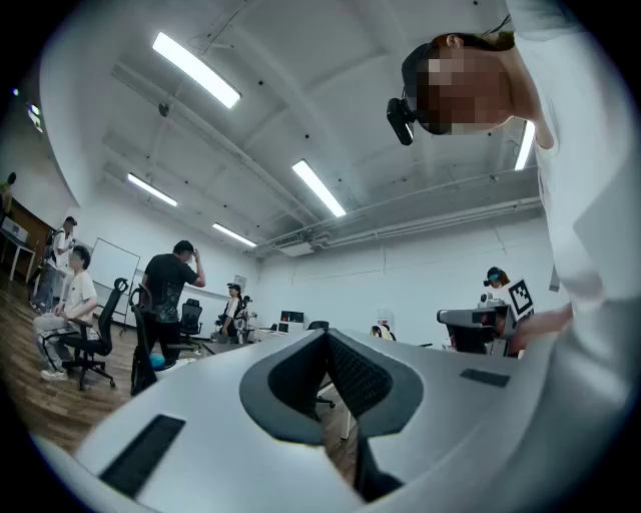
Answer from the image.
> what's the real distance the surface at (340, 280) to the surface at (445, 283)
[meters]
~2.23 metres
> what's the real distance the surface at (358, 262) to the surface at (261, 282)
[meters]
~3.59 metres
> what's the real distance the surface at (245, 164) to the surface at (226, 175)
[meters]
~0.58 metres
